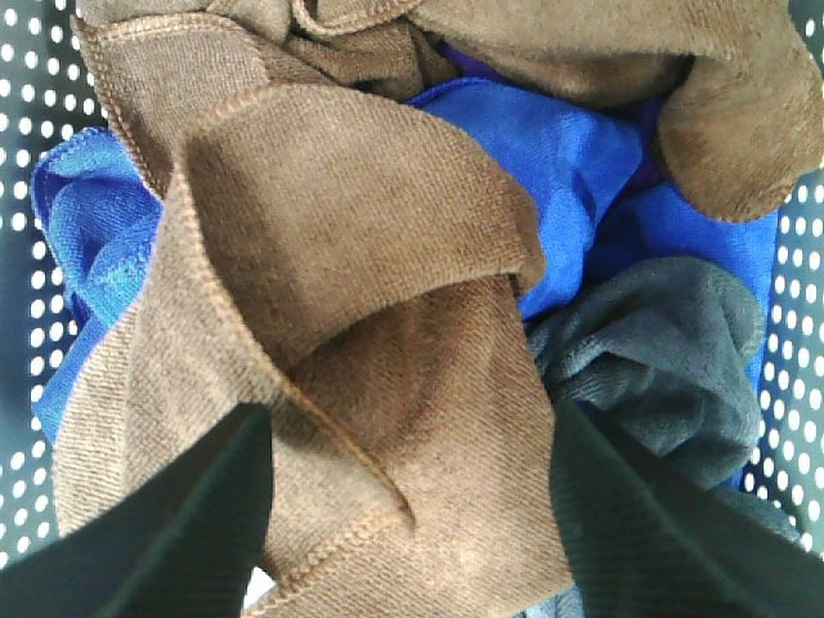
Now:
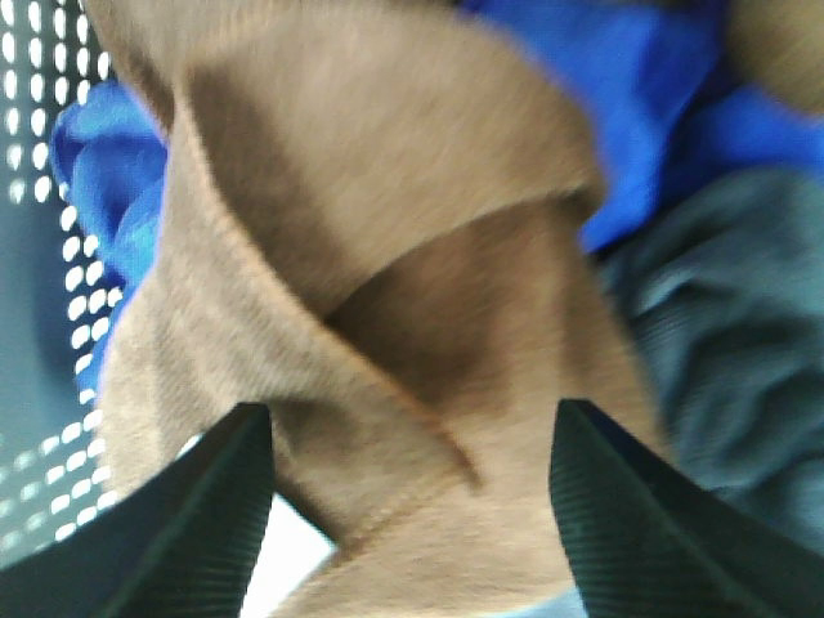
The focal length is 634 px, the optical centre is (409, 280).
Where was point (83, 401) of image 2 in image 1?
[34, 428]
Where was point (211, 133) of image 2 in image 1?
[202, 199]
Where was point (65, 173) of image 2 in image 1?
[43, 209]
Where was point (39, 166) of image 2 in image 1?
[18, 202]
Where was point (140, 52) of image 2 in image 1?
[131, 108]
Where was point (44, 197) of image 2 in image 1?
[20, 230]
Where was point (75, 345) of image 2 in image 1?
[33, 373]
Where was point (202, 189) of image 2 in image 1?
[192, 251]
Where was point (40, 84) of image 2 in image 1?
[28, 126]
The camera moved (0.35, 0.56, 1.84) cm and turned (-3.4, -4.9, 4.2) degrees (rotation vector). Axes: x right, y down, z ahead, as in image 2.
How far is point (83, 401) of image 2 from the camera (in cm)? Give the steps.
Same point in image 1: (34, 428)
Lens distortion: small
With the camera's turn undone = (34, 428) rotated by (3.4, 4.9, -4.2) degrees = (118, 407)
Shift in x = 118 - 83 = 35 px
Pixels from centre = 118 - 409 = -291 px
Depth = (focal length * move right - pixels from centre * move ahead) / shift = (634 * 0.35 - (-291) * 1.84) / 35 = (221.9 - (-535.44)) / 35 = 757.34 / 35 = 21.6 cm
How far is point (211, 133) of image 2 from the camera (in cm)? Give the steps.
Same point in image 1: (202, 199)
Lens distortion: small
With the camera's turn undone = (202, 199) rotated by (3.4, 4.9, -4.2) degrees = (252, 176)
Shift in y = 176 - 133 = 43 px
Pixels from centre = 176 - 280 = -104 px
Depth = (focal length * move down - pixels from centre * move ahead) / shift = (634 * 0.56 - (-104) * 1.84) / 43 = (355.04 - (-191.36)) / 43 = 546.4 / 43 = 12.7 cm
